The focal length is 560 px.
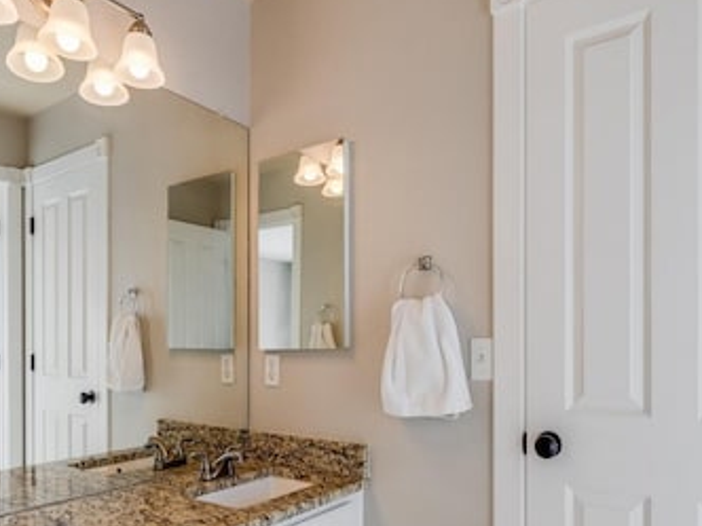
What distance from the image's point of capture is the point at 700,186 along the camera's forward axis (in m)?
1.35

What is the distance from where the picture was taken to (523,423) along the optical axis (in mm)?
1461

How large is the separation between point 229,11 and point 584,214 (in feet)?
4.65

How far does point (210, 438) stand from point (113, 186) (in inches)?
34.9

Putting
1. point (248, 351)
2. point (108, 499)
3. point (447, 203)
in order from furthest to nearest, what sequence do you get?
point (248, 351) → point (447, 203) → point (108, 499)

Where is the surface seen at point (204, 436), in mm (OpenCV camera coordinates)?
(-518, 608, 1844)

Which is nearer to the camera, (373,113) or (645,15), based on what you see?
(645,15)

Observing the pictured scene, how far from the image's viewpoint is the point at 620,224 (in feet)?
4.65

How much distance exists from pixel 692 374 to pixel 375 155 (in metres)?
1.04

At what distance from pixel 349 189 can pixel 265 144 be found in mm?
434

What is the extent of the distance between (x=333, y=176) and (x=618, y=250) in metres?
0.87

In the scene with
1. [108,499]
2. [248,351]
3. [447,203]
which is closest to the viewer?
[108,499]

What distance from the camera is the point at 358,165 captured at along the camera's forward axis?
185 cm

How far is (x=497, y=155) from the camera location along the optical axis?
1583 mm

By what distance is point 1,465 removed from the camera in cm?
127

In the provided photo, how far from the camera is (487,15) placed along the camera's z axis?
5.50 ft

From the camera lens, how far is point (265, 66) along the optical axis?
2.12 m

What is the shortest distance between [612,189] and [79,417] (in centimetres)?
152

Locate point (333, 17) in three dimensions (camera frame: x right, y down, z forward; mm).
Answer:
(-74, -786, 1972)

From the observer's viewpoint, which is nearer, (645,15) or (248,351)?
(645,15)

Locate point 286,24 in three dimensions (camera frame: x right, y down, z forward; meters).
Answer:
(-0.24, -0.82, 2.09)

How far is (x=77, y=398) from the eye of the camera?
1.47m

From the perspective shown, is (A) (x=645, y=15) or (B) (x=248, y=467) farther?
(B) (x=248, y=467)
